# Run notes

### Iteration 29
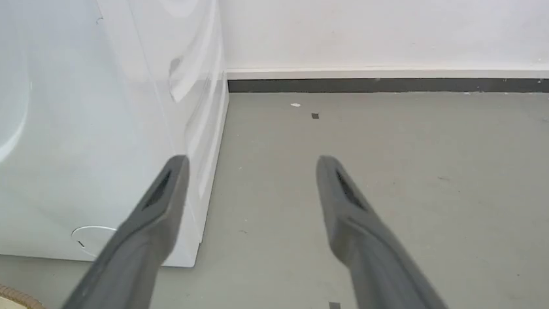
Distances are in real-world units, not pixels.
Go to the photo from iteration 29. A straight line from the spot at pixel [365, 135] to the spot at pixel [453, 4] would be 0.33 m long.

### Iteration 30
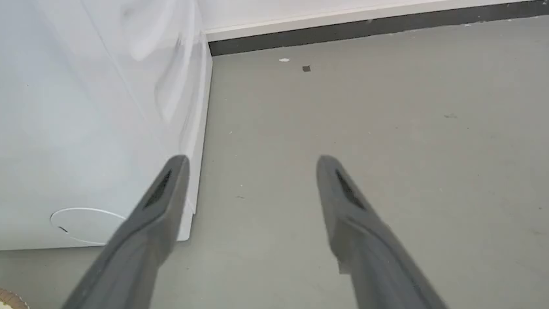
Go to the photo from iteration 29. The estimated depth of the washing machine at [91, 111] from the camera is 0.27 m.
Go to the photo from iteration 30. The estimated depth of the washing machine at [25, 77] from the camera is 0.22 m.
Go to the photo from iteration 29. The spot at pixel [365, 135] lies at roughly 0.75 m from the camera.
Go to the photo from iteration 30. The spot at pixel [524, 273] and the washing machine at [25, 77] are 0.59 m apart.
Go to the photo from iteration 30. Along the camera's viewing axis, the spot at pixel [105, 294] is 0.06 m out.
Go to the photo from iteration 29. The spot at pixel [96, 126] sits 0.28 m from the camera.
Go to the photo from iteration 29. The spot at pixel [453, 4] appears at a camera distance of 0.71 m.
